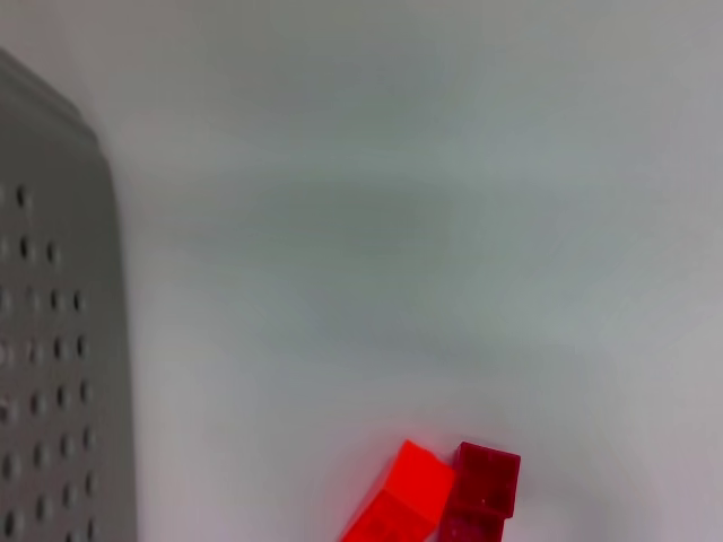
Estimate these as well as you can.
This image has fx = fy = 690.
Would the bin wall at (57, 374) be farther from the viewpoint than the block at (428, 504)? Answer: No.
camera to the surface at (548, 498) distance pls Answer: ~18.8 cm.
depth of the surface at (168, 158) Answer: ~19.9 cm.
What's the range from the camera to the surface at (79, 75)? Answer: ~20.1 cm.
